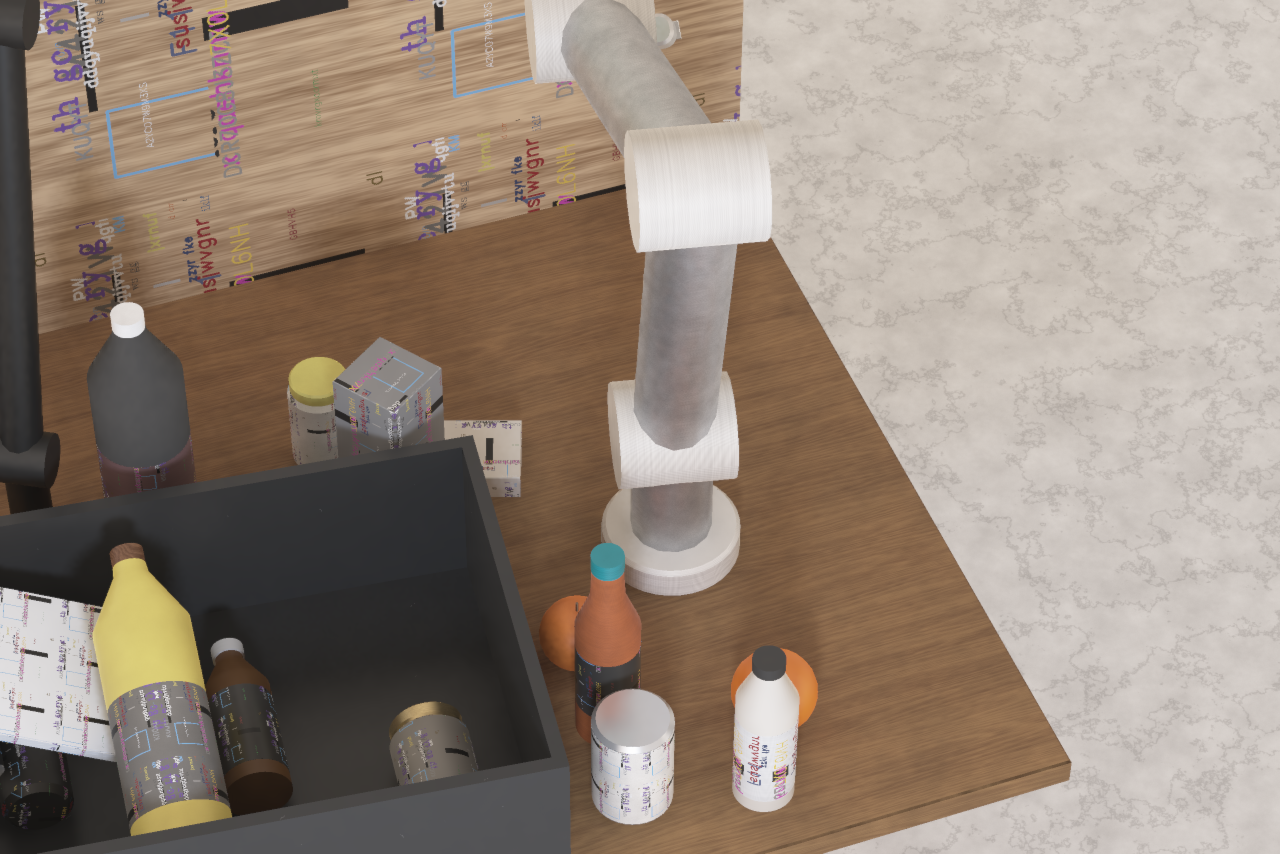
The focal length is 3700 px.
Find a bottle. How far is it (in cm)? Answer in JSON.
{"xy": [246, 732], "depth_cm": 331.3}
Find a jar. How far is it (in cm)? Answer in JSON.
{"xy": [313, 409], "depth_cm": 355.1}
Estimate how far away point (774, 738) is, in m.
3.261
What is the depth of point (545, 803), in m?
3.185
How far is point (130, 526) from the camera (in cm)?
338.2
